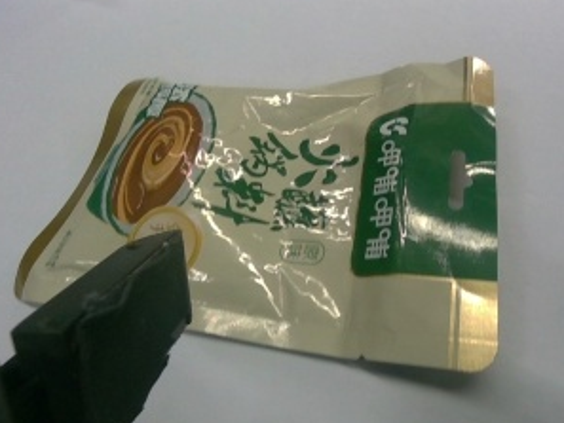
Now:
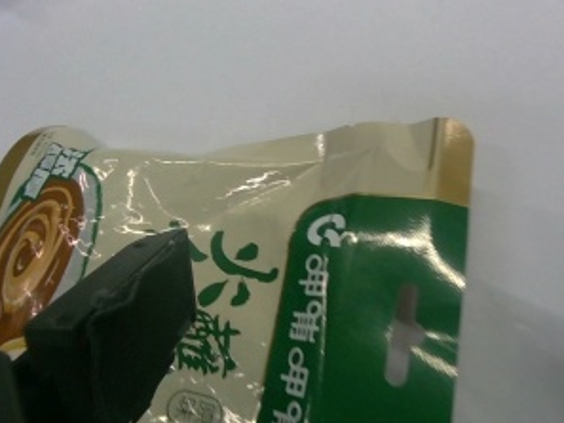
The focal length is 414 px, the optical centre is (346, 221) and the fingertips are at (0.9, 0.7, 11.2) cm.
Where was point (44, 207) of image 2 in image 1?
[169, 120]
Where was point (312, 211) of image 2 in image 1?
[380, 118]
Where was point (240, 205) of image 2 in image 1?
[321, 120]
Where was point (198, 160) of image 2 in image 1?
[283, 92]
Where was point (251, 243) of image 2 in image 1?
[333, 144]
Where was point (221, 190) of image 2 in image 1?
[305, 110]
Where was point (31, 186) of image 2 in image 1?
[152, 109]
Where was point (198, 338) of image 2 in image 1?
[299, 207]
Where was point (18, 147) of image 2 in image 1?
[126, 90]
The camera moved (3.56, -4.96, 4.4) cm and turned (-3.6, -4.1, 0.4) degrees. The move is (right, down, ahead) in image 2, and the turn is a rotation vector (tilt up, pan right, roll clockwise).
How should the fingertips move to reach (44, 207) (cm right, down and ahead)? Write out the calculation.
Same point in image 1: (169, 120)
Lens distortion: small
Without the rotation = (169, 120) rotated by (3.6, 4.1, -0.4) degrees = (200, 96)
Shift in x = 200 - 44 = 156 px
Pixels from centre = 200 - 346 = -146 px
Depth = (focal length * move right - pixels from centre * move ahead) / shift = (414 * 3.56 - (-146) * 4.4) / 156 = (1473.84 - (-642.4)) / 156 = 2116.24 / 156 = 13.6 cm
Right of the camera ~ -10.1 cm
Down from the camera ~ -0.5 cm
From the fingertips = (right, down, depth) - fingertips = (-10.1, -0.5, 13.6) - (0.9, 0.7, 11.2) = (-11.0, -1.2, 2.4) cm
Between the fingers? no
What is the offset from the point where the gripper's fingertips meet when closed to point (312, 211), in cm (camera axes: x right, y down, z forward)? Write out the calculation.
Same point in image 1: (380, 118)
Lens distortion: small
Without the rotation = (380, 118) rotated by (3.6, 4.1, -0.4) degrees = (410, 89)
Shift in y = 89 - 211 = -122 px
Pixels from centre = 89 - 221 = -132 px
Depth = (focal length * move down - pixels from centre * move ahead) / shift = (414 * (-4.96) - (-132) * 4.4) / (-122) = (-2053.44 - (-580.8)) / (-122) = -1472.64 / (-122) = 12.1 cm
Right of the camera = (x - centre x) * depth / focal length = (312 - 346) * 12.1 / 414 = -1.0 cm
Down from the camera = (y - centre y) * depth / focal length = (211 - 221) * 12.1 / 414 = -0.3 cm
From the fingertips = (right, down, depth) - fingertips = (-1.0, -0.3, 12.1) - (0.9, 0.7, 11.2) = (-1.9, -1.0, 0.9) cm
Between the fingers? maybe
